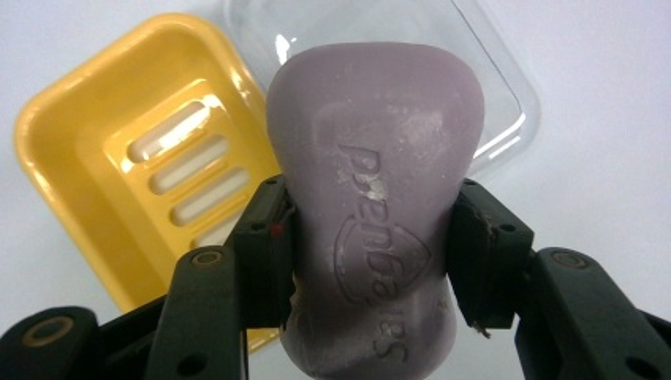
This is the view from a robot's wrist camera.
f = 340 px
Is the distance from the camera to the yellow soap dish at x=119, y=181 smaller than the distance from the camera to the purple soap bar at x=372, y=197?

No.

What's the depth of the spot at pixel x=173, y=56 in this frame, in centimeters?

Around 13.8 cm.

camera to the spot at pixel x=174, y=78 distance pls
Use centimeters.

Around 14.7 cm.

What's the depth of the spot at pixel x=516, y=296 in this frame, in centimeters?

Around 7.4 cm.

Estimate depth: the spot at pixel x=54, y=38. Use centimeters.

Around 16.1 cm.

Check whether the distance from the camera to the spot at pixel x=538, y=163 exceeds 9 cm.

Yes.

